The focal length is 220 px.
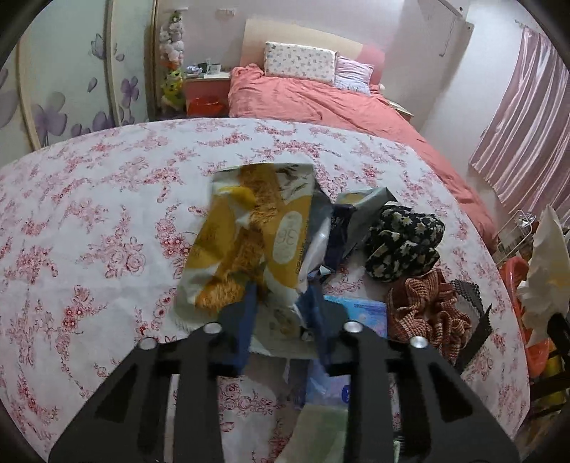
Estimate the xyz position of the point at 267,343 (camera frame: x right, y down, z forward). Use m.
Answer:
(-0.009, 0.058, 0.104)

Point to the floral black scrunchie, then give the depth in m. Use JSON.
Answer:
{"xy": [406, 246], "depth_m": 0.146}

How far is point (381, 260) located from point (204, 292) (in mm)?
128

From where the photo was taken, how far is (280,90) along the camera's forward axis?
1.304m

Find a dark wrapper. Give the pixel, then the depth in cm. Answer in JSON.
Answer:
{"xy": [342, 228], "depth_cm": 15.6}

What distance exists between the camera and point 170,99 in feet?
5.245

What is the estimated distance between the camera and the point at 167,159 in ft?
0.715

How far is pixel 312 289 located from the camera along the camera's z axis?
0.103 meters

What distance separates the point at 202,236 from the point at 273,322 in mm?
68

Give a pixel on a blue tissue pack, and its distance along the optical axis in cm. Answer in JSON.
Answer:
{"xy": [360, 310], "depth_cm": 12.7}

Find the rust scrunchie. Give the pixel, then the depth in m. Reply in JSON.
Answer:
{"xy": [428, 313], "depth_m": 0.134}

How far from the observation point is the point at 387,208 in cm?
16.8

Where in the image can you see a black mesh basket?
(470, 321)

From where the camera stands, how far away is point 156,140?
0.792ft

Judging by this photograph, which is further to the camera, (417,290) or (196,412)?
(417,290)

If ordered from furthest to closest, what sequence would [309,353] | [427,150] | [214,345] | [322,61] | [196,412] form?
[322,61]
[427,150]
[309,353]
[214,345]
[196,412]

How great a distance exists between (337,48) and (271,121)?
2122 millimetres

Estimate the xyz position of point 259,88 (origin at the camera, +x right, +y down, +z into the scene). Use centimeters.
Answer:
(-16.2, -95.3, 122.6)

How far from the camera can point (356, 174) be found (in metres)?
0.263

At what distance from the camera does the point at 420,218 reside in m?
0.155

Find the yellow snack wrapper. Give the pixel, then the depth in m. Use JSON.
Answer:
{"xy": [249, 242], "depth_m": 0.118}

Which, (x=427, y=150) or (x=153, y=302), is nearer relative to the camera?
(x=153, y=302)

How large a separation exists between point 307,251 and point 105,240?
16.5cm
